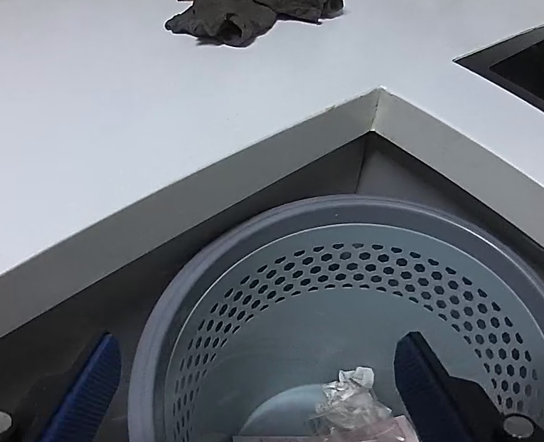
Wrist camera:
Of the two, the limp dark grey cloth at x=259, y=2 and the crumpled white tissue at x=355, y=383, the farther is the crumpled white tissue.
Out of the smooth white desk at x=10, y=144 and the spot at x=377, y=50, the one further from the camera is the spot at x=377, y=50.
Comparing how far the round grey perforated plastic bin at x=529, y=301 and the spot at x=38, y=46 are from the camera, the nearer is the round grey perforated plastic bin at x=529, y=301.
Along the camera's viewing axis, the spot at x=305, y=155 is 0.264 meters out.
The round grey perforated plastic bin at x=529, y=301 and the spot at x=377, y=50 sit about 0.218 meters from each other.
